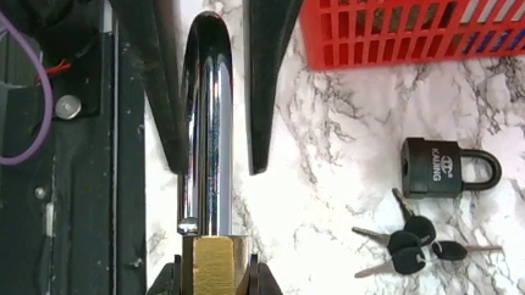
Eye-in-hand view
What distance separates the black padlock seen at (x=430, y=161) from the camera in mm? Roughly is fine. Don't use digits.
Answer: Four hundred thirty-eight millimetres.
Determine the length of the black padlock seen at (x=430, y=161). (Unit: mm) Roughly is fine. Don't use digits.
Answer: Ninety-two millimetres.
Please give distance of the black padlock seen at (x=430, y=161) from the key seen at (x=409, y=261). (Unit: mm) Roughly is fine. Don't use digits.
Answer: Ninety-four millimetres.
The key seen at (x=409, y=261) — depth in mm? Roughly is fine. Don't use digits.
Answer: Four hundred thirty millimetres.
